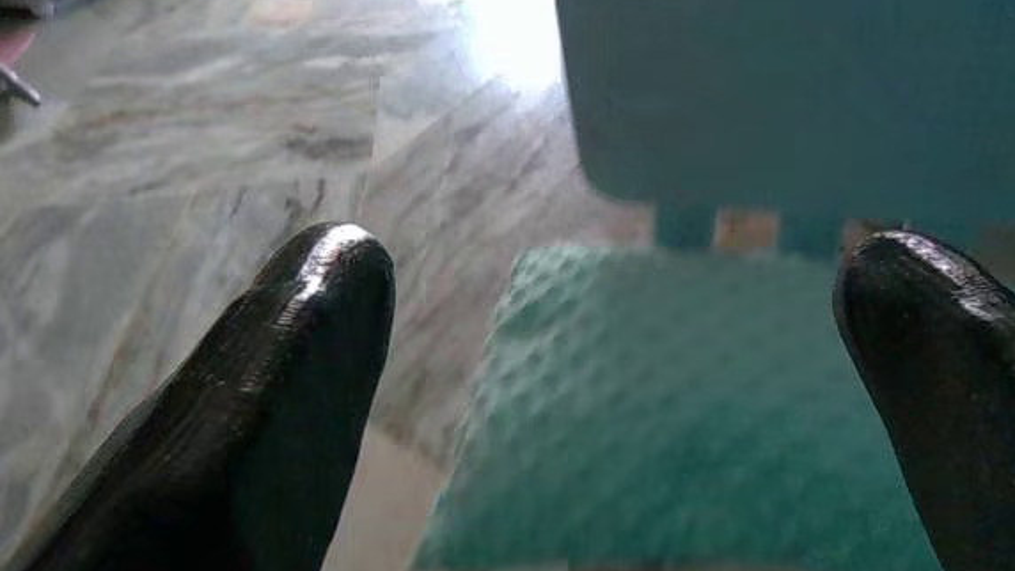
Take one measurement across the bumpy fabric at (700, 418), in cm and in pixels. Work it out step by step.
True span ≈ 19.8 cm
Edges: (689, 564), (713, 254)
Apparent span = √((713 − 689)² + (564 − 254)²) = 311 px
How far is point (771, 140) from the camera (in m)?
0.511
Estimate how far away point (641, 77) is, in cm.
49.6
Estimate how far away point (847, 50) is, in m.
0.469
